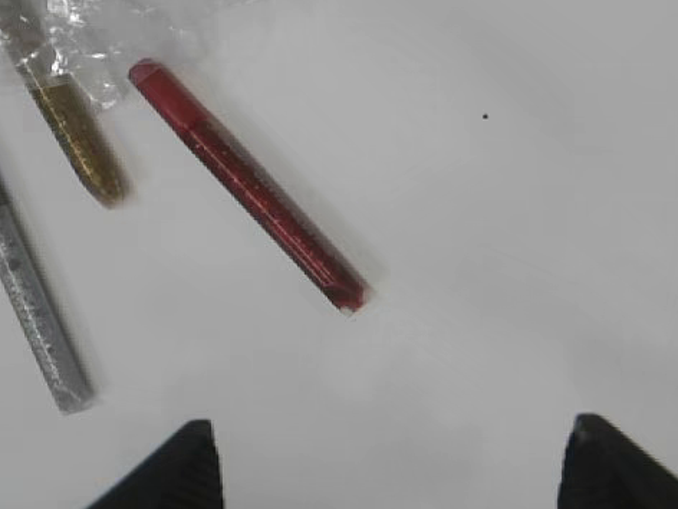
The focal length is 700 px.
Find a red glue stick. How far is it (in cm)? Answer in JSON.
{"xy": [249, 186], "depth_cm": 28.1}
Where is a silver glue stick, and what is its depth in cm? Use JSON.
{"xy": [19, 273], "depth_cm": 31.0}
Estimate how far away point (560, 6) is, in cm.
25.5
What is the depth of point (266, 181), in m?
0.291
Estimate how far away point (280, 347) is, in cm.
31.0
